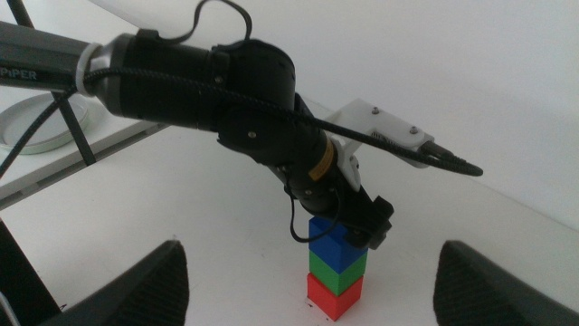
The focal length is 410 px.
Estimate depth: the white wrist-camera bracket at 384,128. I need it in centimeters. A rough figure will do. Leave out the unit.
37
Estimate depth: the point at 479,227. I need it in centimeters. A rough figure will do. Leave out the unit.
65
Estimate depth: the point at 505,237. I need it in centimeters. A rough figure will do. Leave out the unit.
63
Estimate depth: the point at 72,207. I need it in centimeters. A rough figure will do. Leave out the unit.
69
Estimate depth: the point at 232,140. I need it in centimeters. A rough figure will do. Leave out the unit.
28
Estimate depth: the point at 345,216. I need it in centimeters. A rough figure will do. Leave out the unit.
39
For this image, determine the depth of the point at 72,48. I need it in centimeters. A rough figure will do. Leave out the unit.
26
